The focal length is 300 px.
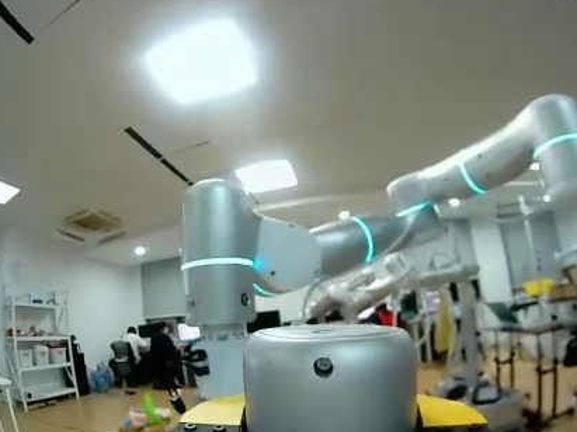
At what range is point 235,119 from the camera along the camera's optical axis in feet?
7.969

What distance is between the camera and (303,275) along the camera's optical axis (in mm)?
427

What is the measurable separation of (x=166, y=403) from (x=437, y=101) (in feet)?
15.384

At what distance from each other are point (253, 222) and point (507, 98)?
109.95 inches

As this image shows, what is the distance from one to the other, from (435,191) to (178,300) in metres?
5.408

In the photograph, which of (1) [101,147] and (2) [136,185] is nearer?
(1) [101,147]

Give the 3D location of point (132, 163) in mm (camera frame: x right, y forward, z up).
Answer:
(-1583, 2700, 587)

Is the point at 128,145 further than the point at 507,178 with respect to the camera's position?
Yes

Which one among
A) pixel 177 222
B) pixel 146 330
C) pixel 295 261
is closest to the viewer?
pixel 295 261

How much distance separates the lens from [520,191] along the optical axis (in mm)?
3682

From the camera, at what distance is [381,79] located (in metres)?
2.049

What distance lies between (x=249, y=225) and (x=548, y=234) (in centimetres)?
553.2

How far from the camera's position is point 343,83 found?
2.107 m

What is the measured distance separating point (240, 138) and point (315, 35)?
4.093ft

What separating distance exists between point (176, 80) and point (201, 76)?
175 mm

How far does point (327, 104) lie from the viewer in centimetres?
234.6

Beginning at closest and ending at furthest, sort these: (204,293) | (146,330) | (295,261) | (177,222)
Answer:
(204,293)
(295,261)
(177,222)
(146,330)

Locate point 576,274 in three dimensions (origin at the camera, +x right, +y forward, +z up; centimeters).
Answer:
(359.9, 239.1, -54.9)

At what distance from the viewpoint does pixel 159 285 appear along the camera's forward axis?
17.414 ft

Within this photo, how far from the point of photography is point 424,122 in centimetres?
255.3

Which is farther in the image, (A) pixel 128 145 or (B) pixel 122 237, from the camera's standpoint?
(B) pixel 122 237

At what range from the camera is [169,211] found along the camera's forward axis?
3910 mm

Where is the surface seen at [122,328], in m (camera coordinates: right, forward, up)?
(-3.348, 4.893, -1.996)
